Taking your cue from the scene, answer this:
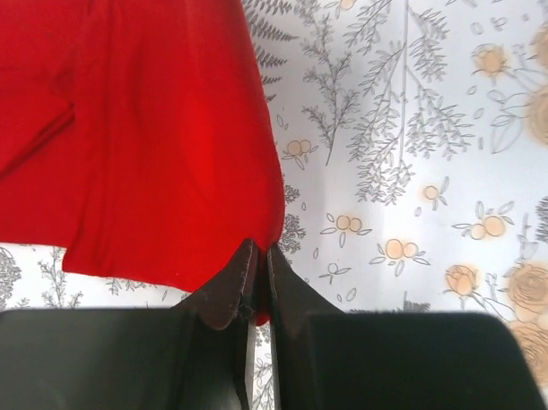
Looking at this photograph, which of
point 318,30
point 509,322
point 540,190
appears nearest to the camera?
point 509,322

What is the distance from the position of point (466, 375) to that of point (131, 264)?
256mm

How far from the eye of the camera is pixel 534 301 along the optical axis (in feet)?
0.704

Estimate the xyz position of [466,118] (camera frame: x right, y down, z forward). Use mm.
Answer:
(122, -55, 224)

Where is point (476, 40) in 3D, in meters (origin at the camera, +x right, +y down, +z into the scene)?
(0.129, -0.104, 0.225)

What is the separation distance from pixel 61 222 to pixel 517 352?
11.65 inches

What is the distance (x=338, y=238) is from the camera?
23.7cm

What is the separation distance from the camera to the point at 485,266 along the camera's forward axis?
8.66 inches

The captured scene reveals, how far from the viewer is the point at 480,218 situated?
22.1 centimetres

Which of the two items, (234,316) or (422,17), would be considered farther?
(422,17)

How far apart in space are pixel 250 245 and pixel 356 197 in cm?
11.8

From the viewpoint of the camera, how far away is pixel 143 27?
9.63 inches

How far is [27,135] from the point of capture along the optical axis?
26.2cm

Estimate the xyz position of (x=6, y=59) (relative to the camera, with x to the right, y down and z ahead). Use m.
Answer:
(-0.213, -0.116, 0.272)

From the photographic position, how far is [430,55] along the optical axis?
0.229 meters

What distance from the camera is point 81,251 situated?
0.857 ft

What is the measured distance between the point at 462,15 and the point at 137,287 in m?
0.292

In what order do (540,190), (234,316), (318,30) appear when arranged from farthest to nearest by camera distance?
(318,30) → (540,190) → (234,316)

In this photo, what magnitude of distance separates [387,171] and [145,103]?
173 millimetres

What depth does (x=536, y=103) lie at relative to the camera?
21.7 cm

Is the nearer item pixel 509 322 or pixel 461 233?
pixel 509 322

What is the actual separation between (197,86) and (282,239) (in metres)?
0.118

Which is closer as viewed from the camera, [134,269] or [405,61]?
[405,61]
